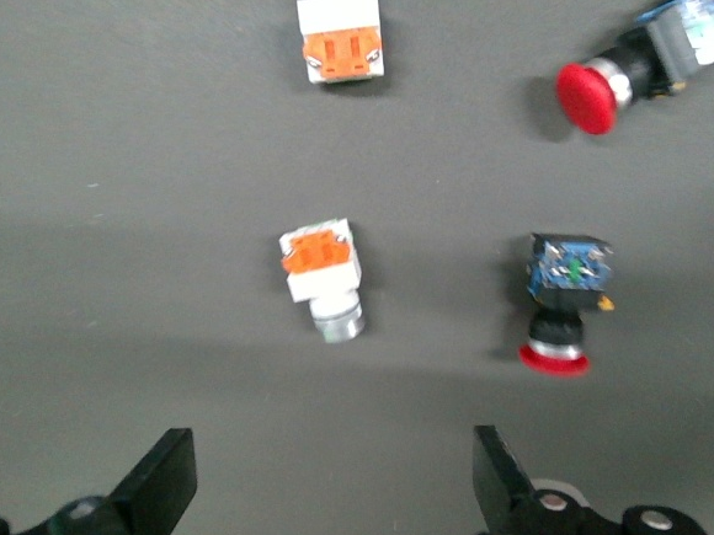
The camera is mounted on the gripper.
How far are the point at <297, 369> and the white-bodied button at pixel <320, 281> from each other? 0.077 m
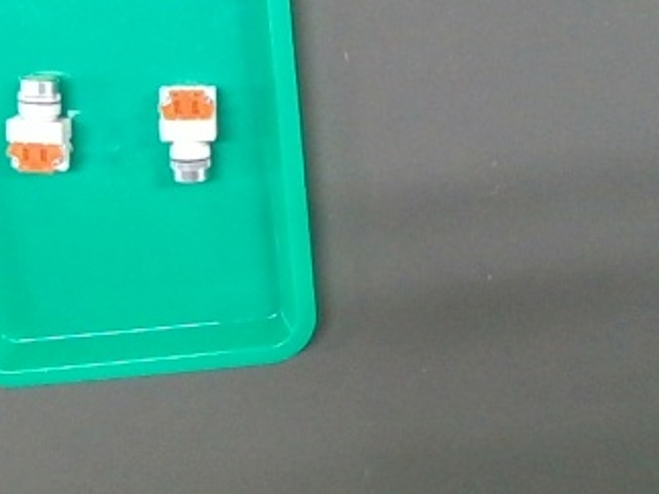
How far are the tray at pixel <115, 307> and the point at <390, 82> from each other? 0.260 m
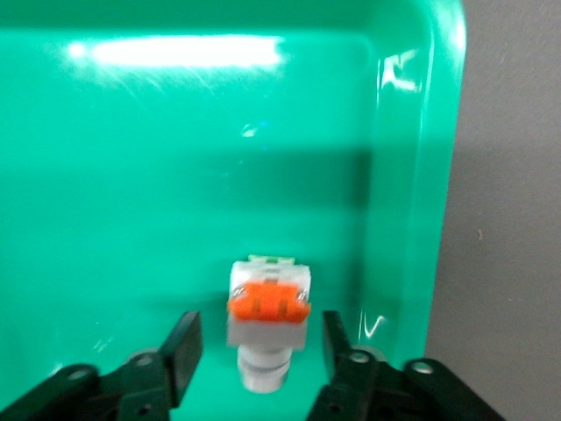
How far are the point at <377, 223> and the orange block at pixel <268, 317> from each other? 0.067 m
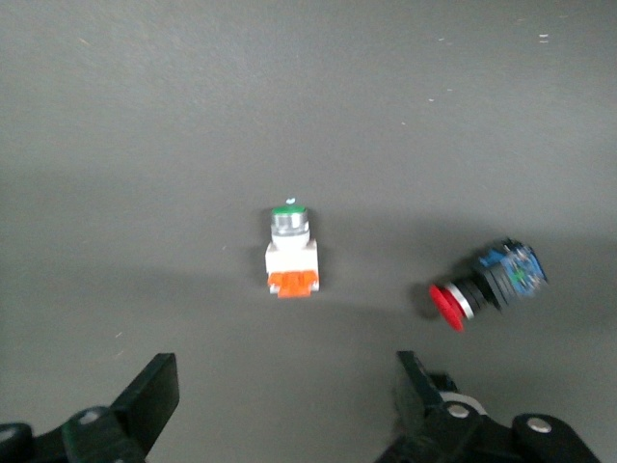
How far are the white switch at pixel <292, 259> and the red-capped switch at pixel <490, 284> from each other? 0.144 m
